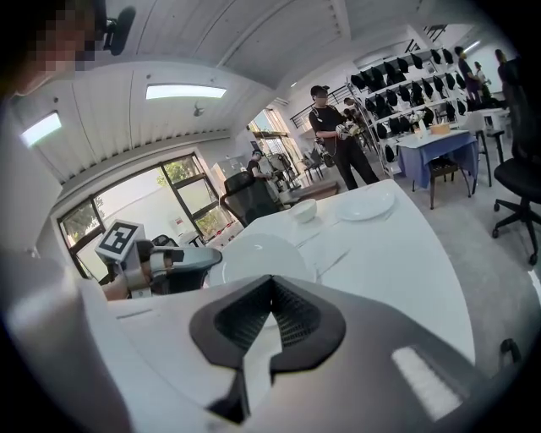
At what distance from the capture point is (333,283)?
170 millimetres

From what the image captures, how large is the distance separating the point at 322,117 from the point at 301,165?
4246mm

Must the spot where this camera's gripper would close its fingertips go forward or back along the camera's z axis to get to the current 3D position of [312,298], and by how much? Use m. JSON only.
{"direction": "back", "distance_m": 0.034}

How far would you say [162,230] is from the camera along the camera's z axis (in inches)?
83.84

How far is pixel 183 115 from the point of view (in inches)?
73.17

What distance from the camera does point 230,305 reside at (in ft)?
0.222

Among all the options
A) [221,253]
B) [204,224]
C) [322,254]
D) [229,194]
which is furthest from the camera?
[204,224]

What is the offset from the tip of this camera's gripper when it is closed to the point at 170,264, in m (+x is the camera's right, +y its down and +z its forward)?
(-0.135, 0.017, 0.034)

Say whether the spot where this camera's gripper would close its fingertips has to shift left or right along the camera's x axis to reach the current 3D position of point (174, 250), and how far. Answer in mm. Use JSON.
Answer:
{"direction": "left", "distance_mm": 135}

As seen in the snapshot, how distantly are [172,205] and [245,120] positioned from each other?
2858mm

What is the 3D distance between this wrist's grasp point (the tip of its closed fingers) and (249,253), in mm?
117

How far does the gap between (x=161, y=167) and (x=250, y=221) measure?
273.2cm

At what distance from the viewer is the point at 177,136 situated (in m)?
2.287

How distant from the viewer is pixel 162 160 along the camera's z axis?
2.273 m

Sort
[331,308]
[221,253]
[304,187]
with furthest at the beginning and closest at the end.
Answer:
[304,187]
[221,253]
[331,308]

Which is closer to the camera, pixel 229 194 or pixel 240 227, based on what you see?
pixel 229 194

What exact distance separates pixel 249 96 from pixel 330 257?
3.609m

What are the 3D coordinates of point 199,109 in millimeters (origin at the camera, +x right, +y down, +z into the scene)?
(-1211, -1713, 1585)

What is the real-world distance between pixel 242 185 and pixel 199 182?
2.375 m

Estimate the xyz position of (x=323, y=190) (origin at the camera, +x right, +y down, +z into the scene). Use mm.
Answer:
(1072, -492, 2629)

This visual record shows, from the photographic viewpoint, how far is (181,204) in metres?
2.500

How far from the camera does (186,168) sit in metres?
2.806

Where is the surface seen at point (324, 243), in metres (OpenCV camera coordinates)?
(0.113, 0.066, 0.270)

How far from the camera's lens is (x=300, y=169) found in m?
5.383

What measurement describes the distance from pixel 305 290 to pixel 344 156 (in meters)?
1.769

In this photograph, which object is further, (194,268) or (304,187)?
(304,187)
